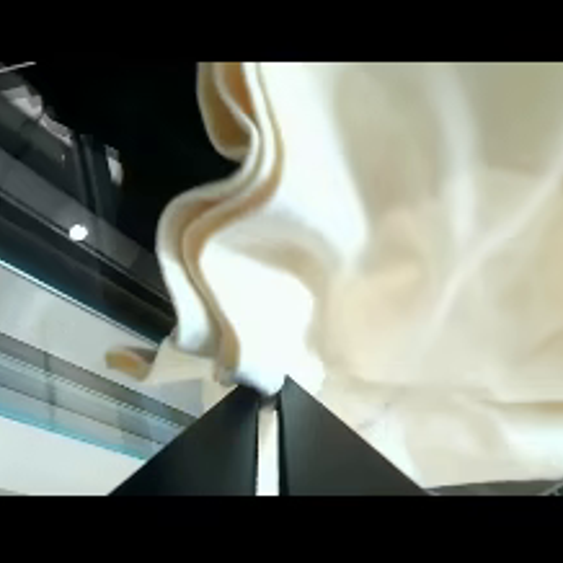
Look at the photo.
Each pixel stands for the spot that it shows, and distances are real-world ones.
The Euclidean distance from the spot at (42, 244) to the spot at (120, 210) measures 0.027m.
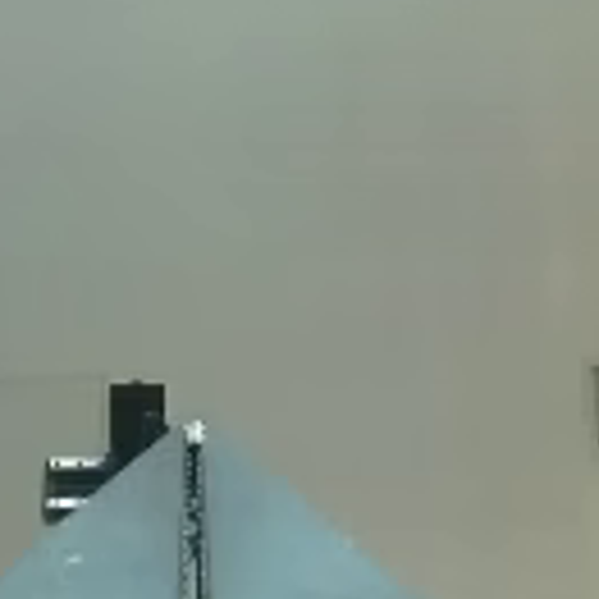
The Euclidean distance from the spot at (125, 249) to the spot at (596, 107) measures 0.201m.
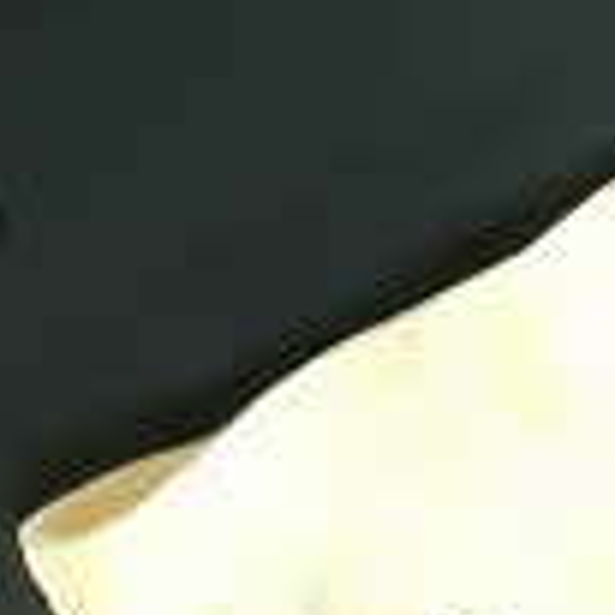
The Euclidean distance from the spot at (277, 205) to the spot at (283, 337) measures 0.025m.
